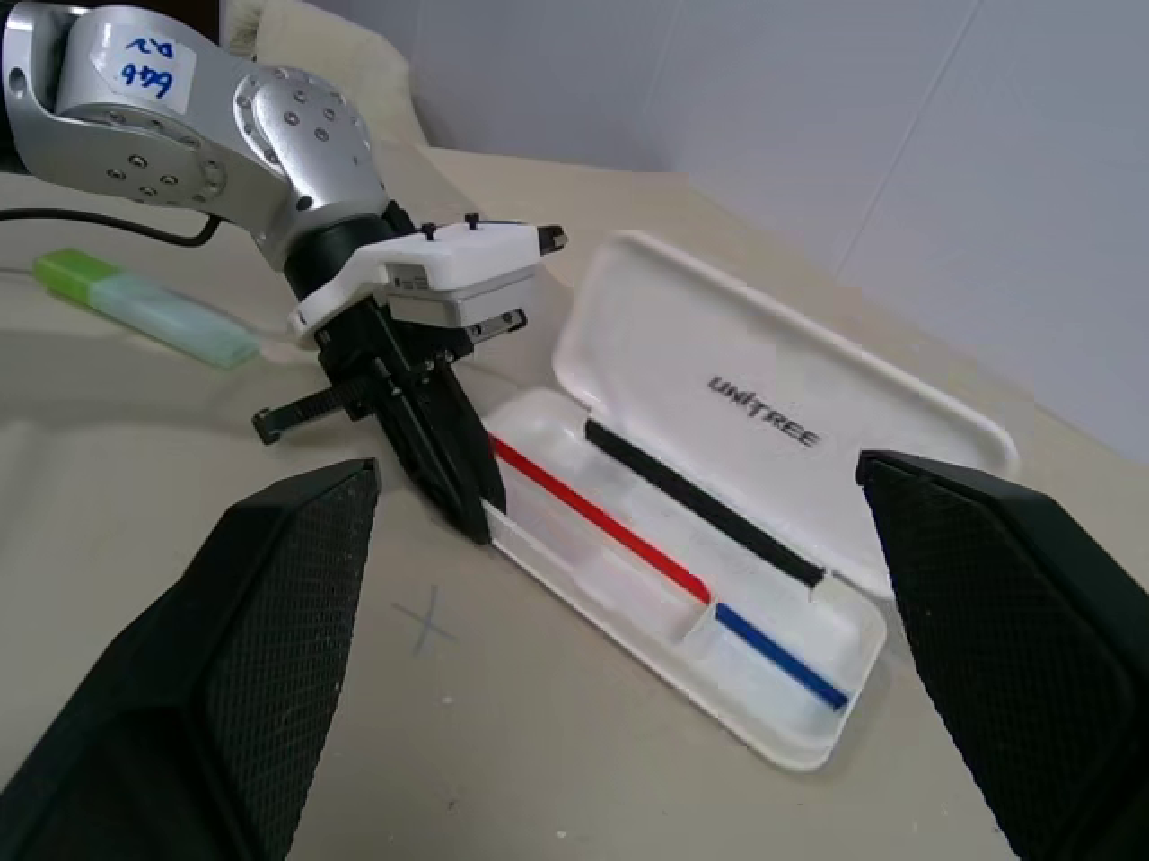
lens-to-pale green marker distance (inches): 13.3
